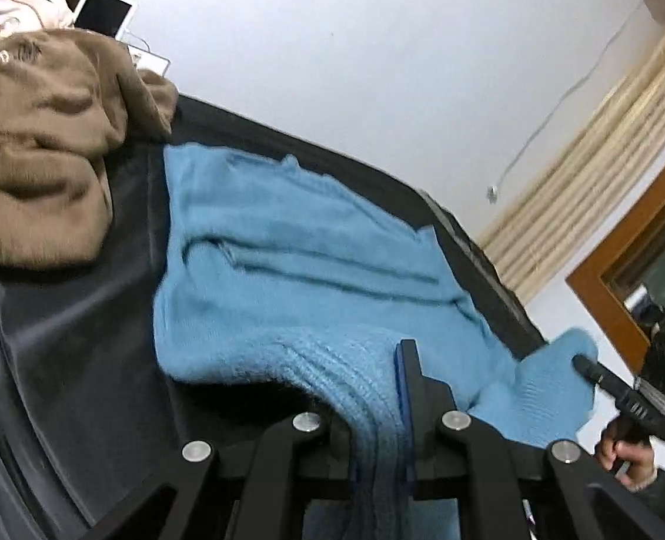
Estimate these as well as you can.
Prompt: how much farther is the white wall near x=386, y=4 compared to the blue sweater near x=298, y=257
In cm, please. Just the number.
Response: 55.0

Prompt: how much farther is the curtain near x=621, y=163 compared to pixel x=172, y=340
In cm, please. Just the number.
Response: 79.3

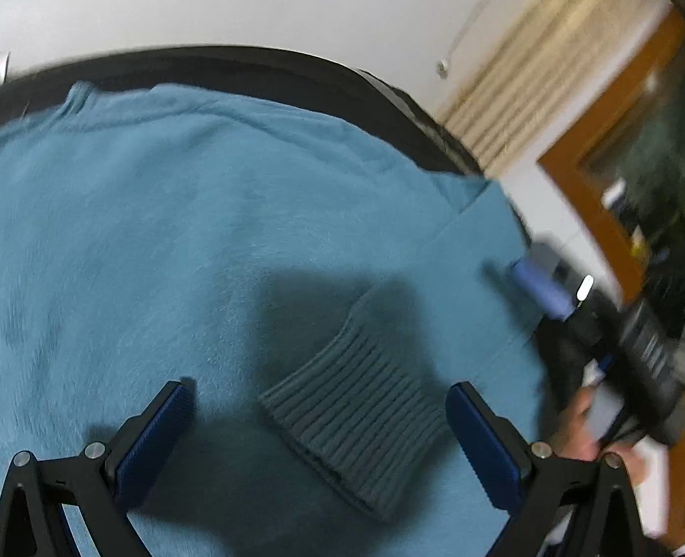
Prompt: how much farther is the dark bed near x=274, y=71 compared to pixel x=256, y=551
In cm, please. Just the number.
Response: 25.7

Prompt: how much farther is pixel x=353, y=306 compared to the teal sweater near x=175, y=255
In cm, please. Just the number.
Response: 3.2

